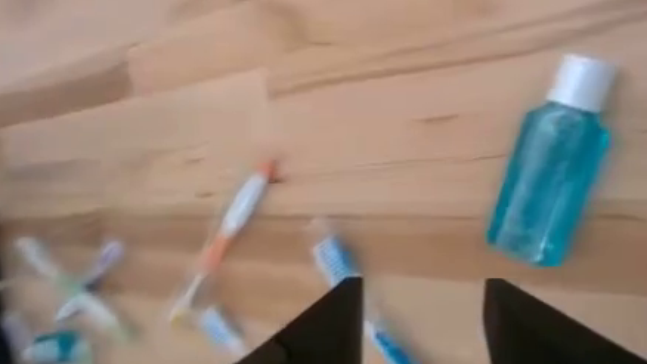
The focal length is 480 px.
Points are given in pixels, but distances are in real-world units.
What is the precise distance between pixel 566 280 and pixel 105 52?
1.303 ft

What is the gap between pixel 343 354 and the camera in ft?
0.252

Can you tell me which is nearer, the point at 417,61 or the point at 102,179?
the point at 417,61

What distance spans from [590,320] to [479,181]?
84 mm

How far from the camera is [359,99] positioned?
0.900ft

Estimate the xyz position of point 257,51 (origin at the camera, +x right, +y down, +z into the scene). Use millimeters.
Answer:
(-41, -83, 320)

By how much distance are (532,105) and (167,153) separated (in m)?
0.283

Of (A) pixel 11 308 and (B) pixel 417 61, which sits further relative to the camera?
(A) pixel 11 308

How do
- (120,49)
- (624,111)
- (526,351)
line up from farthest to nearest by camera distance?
(120,49) > (624,111) > (526,351)

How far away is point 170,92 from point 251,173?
10.1 centimetres

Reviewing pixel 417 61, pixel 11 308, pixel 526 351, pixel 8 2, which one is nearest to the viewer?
pixel 526 351

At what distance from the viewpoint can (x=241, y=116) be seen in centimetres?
33.6

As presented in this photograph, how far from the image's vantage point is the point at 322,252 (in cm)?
29.7

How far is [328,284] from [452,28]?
169 millimetres

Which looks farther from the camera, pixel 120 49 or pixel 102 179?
pixel 102 179

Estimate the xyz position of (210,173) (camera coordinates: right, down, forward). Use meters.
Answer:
(-0.081, -0.005, 0.365)

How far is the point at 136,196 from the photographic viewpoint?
0.431m

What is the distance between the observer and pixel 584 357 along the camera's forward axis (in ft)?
0.206

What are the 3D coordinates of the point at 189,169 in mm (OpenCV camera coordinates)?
(-100, -9, 379)

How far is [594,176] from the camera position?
19.7 centimetres

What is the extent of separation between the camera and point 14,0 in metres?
0.518

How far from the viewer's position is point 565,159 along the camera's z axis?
0.195 m

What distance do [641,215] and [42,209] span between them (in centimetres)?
56.9
